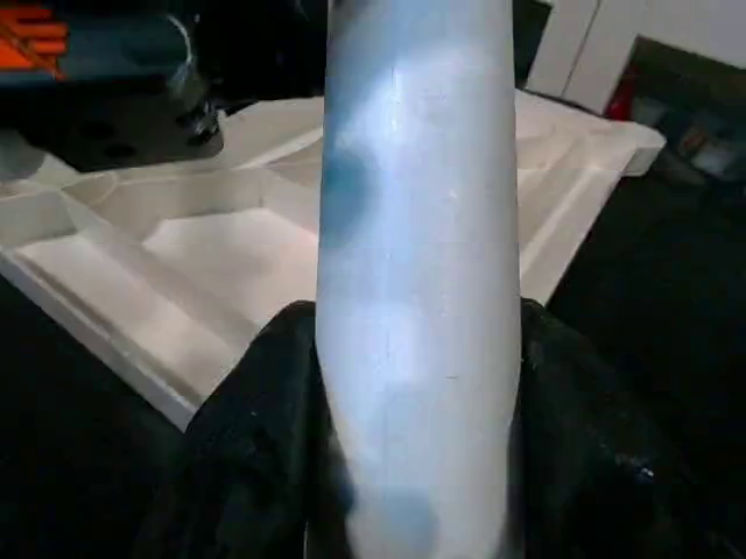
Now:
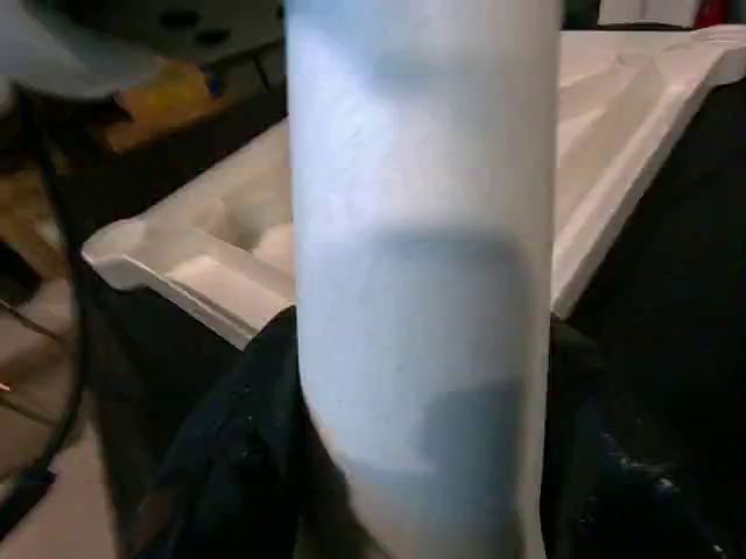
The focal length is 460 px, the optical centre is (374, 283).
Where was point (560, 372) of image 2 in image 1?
on the gripper
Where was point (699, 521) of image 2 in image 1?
on the gripper
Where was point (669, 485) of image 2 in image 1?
on the gripper
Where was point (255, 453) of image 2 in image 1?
on the gripper
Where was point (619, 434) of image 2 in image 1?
on the gripper
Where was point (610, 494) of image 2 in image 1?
on the gripper
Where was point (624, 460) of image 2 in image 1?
on the gripper
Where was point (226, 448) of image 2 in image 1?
on the gripper
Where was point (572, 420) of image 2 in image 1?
on the gripper
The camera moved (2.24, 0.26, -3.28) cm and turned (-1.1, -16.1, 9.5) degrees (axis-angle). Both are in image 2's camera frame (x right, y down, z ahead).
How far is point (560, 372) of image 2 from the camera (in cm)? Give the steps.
Same point in image 1: it moves with the camera, so can't triangulate
Estimated depth ≈ 7.6 cm
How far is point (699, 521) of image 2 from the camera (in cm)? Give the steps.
Same point in image 1: it moves with the camera, so can't triangulate
Estimated depth ≈ 5.3 cm
